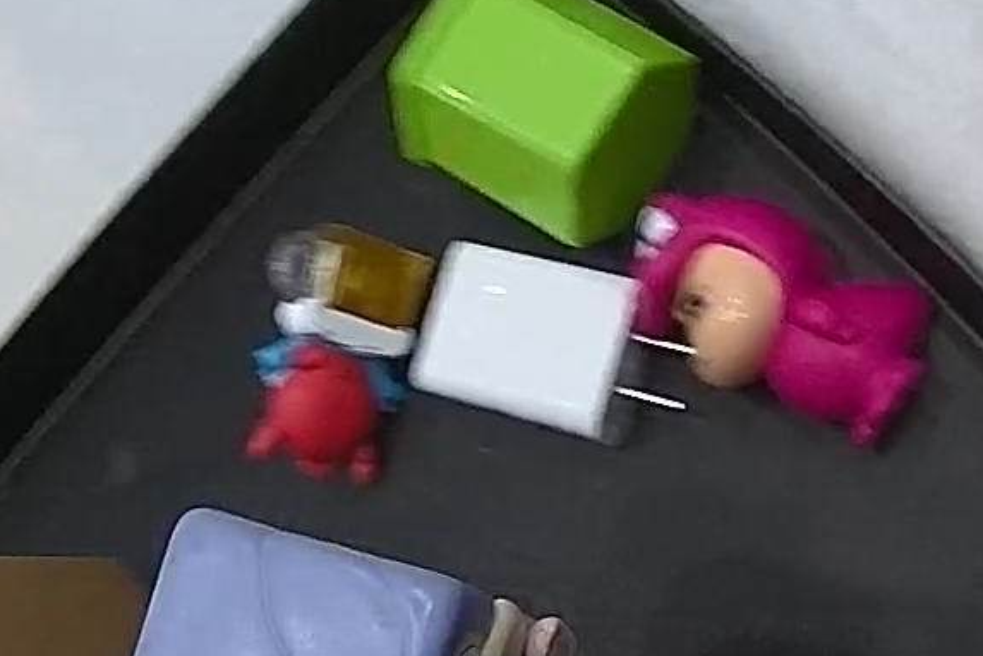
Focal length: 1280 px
Q1. To reach the magenta-suited doll, which way would the lime-green plastic block at (x=530, y=91) need to slide across the image, right or left?
A) left
B) right
A1. B)

Q2. Judging by the image, which way, down or up, should the lime-green plastic block at (x=530, y=91) go to reach the magenta-suited doll?
A) up
B) down
A2. B)

Q3. Would a 200 millimeters gap between the fingers be too small for the lime-green plastic block at (x=530, y=91)?
A) Yes
B) No
A3. B)

